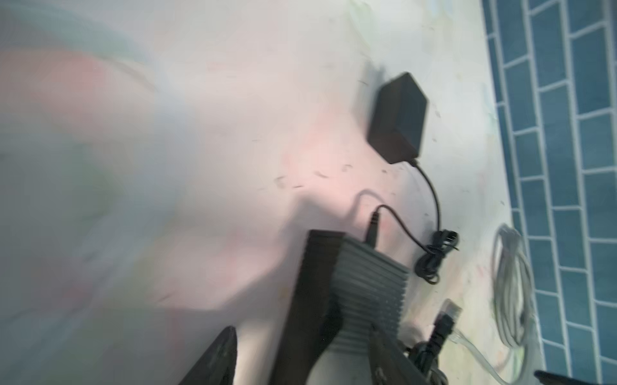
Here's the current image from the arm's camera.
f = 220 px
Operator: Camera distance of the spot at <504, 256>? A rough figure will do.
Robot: About 344 mm
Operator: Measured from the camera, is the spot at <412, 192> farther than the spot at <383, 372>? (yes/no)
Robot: Yes
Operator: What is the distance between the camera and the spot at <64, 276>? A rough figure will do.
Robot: About 69 mm
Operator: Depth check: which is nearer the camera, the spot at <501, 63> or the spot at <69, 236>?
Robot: The spot at <69, 236>
